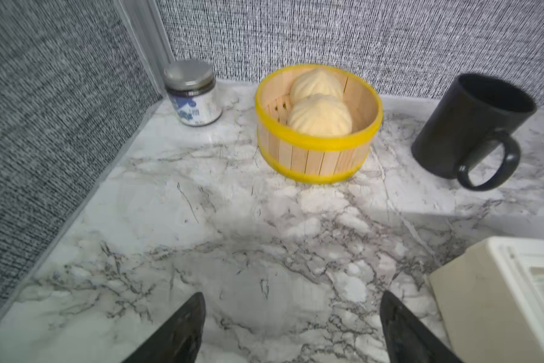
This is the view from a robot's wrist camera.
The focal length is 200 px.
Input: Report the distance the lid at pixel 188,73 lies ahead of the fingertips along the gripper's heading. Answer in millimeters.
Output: 238mm
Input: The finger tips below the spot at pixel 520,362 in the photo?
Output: no
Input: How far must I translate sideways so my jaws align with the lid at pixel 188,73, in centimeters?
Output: left by 12.9cm
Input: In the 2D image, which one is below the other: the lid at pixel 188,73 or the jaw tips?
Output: the jaw tips
